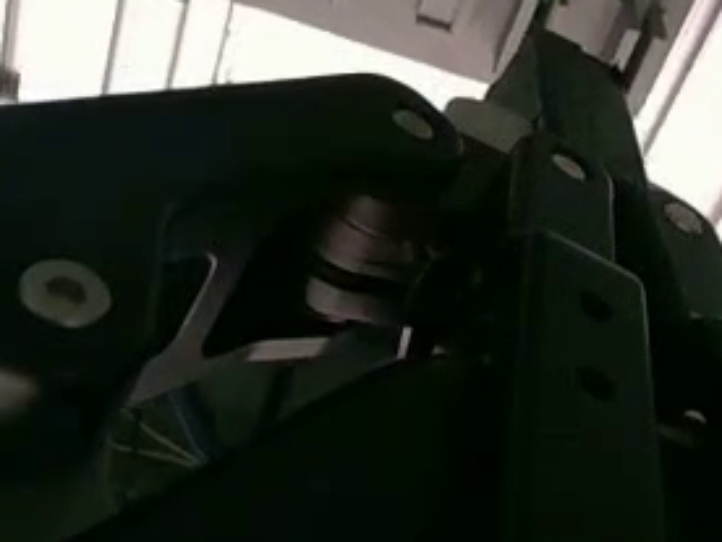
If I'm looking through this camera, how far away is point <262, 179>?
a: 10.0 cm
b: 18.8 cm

a

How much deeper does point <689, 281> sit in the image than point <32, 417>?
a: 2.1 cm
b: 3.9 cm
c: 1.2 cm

b

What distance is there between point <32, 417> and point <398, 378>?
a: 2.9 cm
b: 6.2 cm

a

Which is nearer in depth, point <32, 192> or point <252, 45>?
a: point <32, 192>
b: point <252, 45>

a

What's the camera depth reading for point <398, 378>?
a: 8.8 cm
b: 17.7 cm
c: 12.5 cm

a

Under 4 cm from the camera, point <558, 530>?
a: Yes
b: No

b

